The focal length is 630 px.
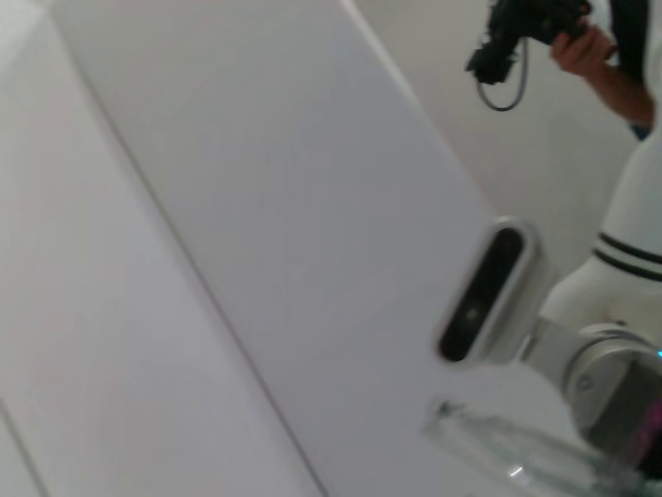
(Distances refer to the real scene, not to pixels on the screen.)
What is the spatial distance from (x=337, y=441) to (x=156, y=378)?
0.883ft

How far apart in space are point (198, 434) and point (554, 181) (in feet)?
2.993

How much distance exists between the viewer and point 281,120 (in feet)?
2.621

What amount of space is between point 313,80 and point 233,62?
0.368 ft

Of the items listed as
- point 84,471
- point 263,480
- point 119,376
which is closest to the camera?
point 84,471

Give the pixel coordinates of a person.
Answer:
(631, 72)

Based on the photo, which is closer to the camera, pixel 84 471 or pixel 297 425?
pixel 84 471

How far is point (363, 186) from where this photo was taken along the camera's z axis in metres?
0.780

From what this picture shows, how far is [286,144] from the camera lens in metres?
0.802

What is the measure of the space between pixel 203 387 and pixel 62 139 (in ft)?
1.147

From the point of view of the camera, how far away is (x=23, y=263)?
623mm

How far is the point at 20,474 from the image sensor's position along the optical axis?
19.58 inches

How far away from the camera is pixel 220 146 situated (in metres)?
0.831

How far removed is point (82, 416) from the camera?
578 millimetres

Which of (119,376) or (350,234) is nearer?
(119,376)

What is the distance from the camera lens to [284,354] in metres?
0.839

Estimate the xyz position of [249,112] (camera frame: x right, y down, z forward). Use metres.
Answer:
(-0.095, -0.178, 0.811)

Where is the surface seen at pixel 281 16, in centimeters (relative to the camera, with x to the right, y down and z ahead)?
(-5.2, -28.9, 77.8)
